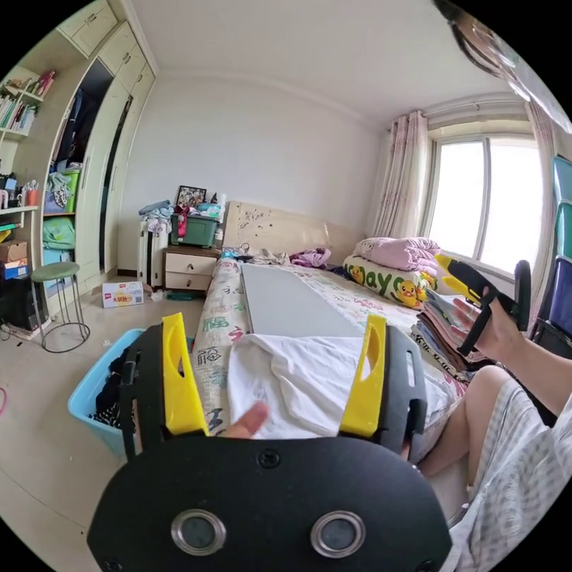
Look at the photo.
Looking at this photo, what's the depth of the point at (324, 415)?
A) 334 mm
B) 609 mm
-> A
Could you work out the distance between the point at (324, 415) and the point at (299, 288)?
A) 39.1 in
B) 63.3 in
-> A
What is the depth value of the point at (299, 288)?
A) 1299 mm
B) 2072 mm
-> A
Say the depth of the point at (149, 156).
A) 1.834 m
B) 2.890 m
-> A
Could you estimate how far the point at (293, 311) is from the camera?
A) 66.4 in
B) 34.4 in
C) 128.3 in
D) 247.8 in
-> B
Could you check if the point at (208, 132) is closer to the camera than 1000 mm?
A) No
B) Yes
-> A
